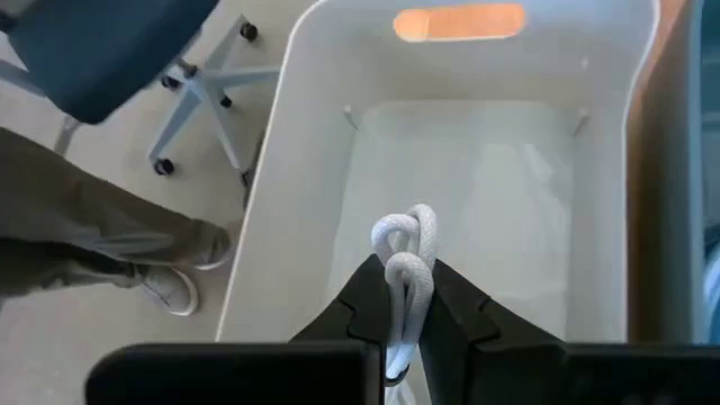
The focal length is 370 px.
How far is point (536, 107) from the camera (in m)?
0.219
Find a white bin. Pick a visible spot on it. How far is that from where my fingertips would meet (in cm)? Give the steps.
Where the fingertips would meet: at (396, 267), depth ~ 10.9 cm
White bin: at (470, 125), depth ~ 23.0 cm
Forward = object depth - fingertip depth = 23.0 - 10.9 = 12.1 cm
Right of the fingertips ~ 5.8 cm
Down from the fingertips ~ -6.9 cm
Distance = sqrt(forward**2 + right**2 + down**2) = sqrt(12.1**2 + 5.8**2 + (-6.9)**2) = 15.1 cm
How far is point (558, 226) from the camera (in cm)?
20.0
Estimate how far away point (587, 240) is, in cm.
18.3
